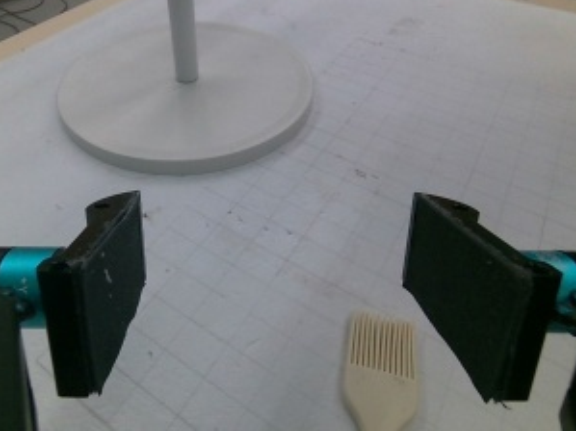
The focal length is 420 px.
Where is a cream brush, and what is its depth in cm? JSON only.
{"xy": [378, 364], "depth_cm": 19.0}
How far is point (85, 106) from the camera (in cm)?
32.1
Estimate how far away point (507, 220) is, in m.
0.257
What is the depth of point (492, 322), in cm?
7.8
